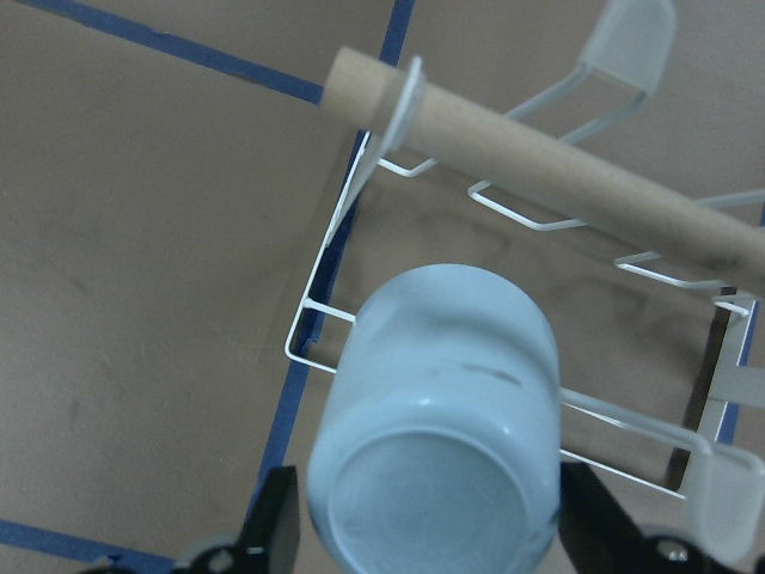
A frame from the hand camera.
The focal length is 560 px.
Q: Looking at the wrist camera feed, what's the up/down separation between the IKEA cup @ (435,419) and the gripper's pointing line (cm)? Number only. Positive means up.
A: 3.5
